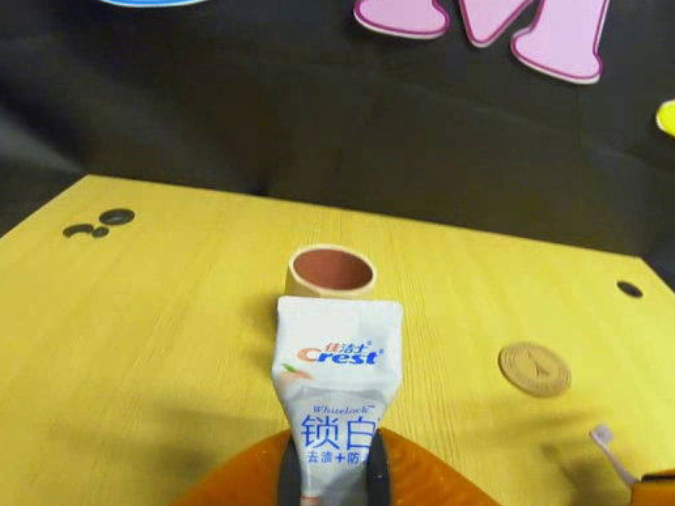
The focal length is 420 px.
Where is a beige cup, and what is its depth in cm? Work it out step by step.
Pixel: (332, 272)
Edges: (286, 269), (376, 272)
Size in the image = √((376 − 286)² + (272 − 269)²) = 90 px
Real size ≈ 7.3 cm
Distance from the camera = focal length × real size ÷ size in the image = 420 × 7.3 ÷ 90 = 34.1 cm
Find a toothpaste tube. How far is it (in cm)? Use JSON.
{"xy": [338, 335], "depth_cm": 14.2}
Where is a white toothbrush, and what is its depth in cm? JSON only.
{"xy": [599, 433], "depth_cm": 29.3}
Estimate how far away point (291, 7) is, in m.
0.431
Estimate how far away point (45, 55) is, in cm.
44.7
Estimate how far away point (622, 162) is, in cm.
56.0
